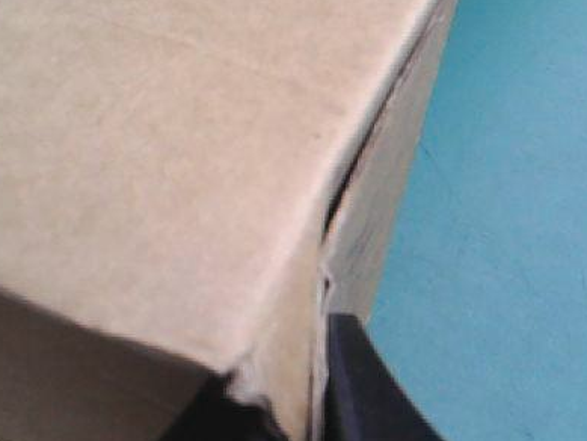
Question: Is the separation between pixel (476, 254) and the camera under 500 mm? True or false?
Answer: true

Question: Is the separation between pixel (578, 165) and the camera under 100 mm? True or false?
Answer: false

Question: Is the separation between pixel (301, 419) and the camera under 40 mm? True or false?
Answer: false

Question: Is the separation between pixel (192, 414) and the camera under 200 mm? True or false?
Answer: true

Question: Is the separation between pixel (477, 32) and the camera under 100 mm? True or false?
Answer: false

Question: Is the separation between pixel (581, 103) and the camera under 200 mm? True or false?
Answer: false

